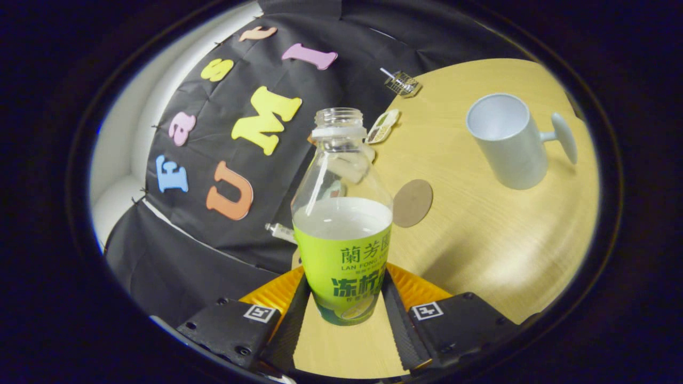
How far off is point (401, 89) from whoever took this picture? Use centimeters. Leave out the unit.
52.4
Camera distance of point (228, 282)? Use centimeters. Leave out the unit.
62.3
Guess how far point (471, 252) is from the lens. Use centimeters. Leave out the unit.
15.1
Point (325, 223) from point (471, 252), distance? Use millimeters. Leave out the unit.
182
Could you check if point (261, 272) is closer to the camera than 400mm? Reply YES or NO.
NO
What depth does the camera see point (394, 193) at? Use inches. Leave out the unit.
14.6
